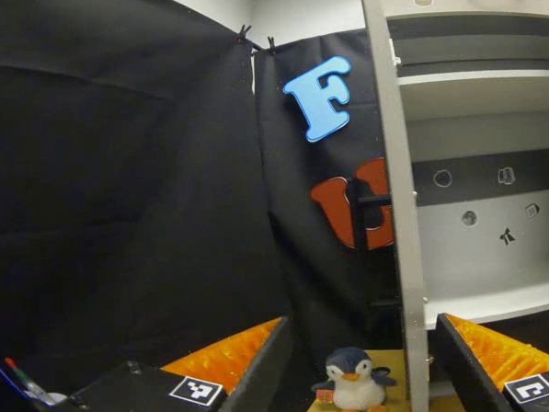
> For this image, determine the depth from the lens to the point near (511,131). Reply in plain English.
I'd estimate 49.5 cm.
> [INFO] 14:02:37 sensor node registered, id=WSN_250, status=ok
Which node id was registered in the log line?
The registered node id is WSN_250.
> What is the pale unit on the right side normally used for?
Storing or displaying things
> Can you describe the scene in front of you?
Black sheeting hangs across the back and left, with a blue letter F and a red letter shape on it. A pale shelving unit stands on the right, and a plush penguin sits at the bottom between my two orange-padded gripper fingers.
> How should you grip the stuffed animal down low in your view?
Close the fingers gently around its soft body and lift it slowly.
